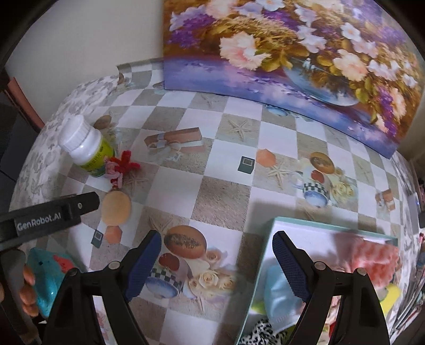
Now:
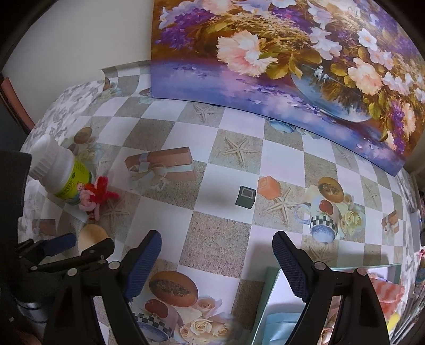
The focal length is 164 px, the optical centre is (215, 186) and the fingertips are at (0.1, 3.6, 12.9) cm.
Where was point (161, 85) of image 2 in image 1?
[173, 78]
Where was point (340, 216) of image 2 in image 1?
[331, 186]
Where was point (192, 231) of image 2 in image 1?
[203, 191]
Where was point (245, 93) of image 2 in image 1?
[245, 84]
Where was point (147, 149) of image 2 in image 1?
[163, 130]
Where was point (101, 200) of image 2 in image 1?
[124, 170]
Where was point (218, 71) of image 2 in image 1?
[222, 66]
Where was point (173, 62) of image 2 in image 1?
[183, 59]
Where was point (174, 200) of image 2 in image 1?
[187, 168]
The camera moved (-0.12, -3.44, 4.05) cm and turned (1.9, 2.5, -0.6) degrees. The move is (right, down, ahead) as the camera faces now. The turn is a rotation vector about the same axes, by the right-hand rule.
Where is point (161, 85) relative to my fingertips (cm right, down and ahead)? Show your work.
Match in image 1: (173, 78)
Lens distortion: too large to triangulate
Estimated depth ≈ 23.0 cm
Right of the camera ≈ -9.2 cm
Down from the camera ≈ -17.4 cm
Offset = (right, down, depth) − fingertips = (-9.2, -17.4, 23.0) − (0.1, 3.6, 12.9) = (-9.3, -21.0, 10.1) cm
Would the fingertips close on that exact spot? no
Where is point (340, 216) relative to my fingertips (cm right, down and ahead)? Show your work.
Match in image 1: (331, 186)
Lens distortion: too large to triangulate
Estimated depth ≈ 17.6 cm
Right of the camera ≈ 17.4 cm
Down from the camera ≈ 4.2 cm
Offset = (right, down, depth) − fingertips = (17.4, 4.2, 17.6) − (0.1, 3.6, 12.9) = (17.3, 0.6, 4.7) cm
Would the fingertips close on that exact spot? no
